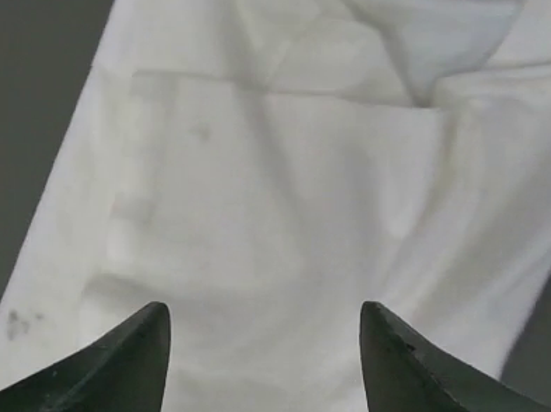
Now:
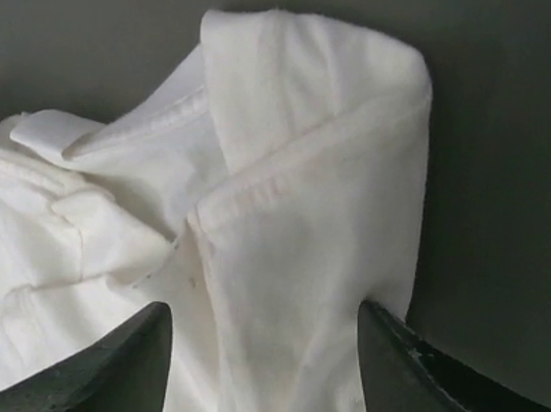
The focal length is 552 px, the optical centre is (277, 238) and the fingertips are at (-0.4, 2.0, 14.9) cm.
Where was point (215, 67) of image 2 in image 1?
out of view
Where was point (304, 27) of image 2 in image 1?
out of view
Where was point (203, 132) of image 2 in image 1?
[497, 28]
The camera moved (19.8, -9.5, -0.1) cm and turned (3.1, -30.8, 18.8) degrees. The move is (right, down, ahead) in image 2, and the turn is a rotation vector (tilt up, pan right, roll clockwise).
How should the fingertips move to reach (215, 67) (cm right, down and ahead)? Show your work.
In image 1: out of view, so can't triangulate
Depth ≈ 16.3 cm
Right of the camera = (x - centre x) × depth / focal length = (215 - 277) × 16.3 / 552 = -1.8 cm
Down from the camera = (y - centre y) × depth / focal length = (67 - 238) × 16.3 / 552 = -5.0 cm
From the fingertips = (right, down, depth) - fingertips = (-1.8, -5.0, 16.3) - (-0.4, 2.0, 14.9) = (-1.4, -7.0, 1.4) cm
Between the fingers? no
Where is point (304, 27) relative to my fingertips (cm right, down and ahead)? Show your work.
In image 1: out of view, so can't triangulate
Depth ≈ 14.7 cm
Right of the camera = (x - centre x) × depth / focal length = (304 - 277) × 14.7 / 552 = 0.7 cm
Down from the camera = (y - centre y) × depth / focal length = (27 - 238) × 14.7 / 552 = -5.6 cm
From the fingertips = (right, down, depth) - fingertips = (0.7, -5.6, 14.7) - (-0.4, 2.0, 14.9) = (1.1, -7.6, -0.2) cm
Between the fingers? no
